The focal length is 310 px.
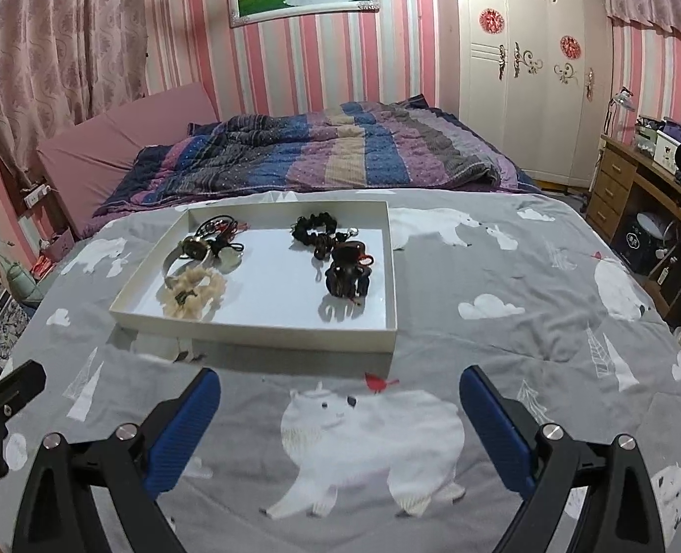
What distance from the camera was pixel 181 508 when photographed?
16.5 cm

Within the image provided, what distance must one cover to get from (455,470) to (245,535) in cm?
16.7

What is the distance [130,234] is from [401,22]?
2.843 m

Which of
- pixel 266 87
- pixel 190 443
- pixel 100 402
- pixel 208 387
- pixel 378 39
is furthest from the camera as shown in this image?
pixel 266 87

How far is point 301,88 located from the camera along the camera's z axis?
248.4 centimetres

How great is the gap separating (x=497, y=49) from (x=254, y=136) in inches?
76.26

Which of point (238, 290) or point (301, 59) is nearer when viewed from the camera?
point (238, 290)

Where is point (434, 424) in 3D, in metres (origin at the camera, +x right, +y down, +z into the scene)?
(0.077, 0.121, 0.221)

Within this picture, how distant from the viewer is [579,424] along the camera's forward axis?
0.632 ft

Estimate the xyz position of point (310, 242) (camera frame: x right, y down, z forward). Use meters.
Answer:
(-0.040, -0.046, 0.410)

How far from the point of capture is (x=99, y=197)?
4.181ft

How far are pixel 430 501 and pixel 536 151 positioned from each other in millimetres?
2848

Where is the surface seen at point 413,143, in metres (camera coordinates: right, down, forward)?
(0.377, -0.685, 1.435)

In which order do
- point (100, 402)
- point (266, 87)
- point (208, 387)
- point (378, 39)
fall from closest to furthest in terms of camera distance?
1. point (208, 387)
2. point (100, 402)
3. point (378, 39)
4. point (266, 87)

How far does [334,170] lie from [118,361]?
3.562ft

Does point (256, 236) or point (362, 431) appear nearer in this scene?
point (362, 431)

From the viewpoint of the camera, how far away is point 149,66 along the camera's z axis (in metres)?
1.636

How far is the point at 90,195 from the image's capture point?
47.56 inches

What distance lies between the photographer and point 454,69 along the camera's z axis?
1.897 meters

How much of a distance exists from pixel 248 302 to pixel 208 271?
70mm

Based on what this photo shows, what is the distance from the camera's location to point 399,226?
0.445 m

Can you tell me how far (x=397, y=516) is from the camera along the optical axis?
6.57 inches

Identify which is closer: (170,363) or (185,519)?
(185,519)
